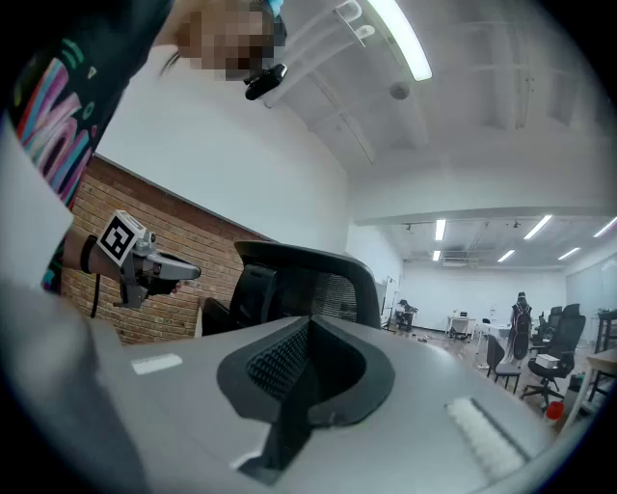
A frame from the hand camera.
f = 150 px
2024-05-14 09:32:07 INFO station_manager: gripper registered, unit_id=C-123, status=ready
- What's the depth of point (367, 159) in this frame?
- approx. 2.09 m
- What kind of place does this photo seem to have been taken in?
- It looks like a large indoor office or workshop space with white walls and ceiling lights.
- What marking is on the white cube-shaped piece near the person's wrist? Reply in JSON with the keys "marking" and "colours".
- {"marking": "square fiducial-style code", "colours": ["black", "white"]}
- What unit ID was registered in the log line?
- C-123
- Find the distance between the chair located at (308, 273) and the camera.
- approx. 0.21 m
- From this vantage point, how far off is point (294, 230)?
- approx. 1.59 m
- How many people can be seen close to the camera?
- There is one person close to the camera.
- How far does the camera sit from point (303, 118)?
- approx. 1.61 m
